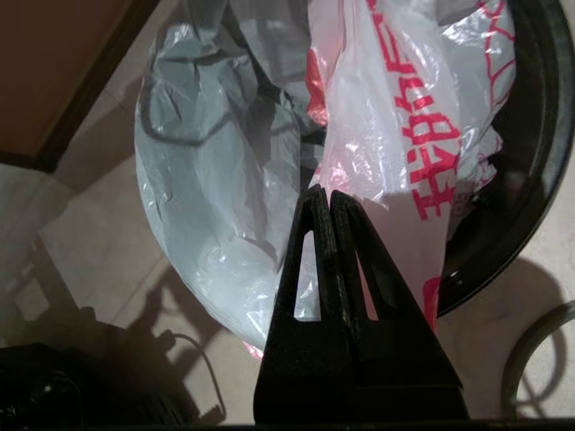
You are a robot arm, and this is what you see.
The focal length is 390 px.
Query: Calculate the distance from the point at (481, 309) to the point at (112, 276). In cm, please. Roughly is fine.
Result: 54 cm
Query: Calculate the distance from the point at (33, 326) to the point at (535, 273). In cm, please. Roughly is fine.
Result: 79 cm
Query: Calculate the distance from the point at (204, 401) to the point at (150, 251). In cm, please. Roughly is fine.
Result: 24 cm
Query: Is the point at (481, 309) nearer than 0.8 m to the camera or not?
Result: Yep
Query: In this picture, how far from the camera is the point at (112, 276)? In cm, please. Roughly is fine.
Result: 64 cm
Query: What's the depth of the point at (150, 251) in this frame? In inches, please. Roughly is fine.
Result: 24 in
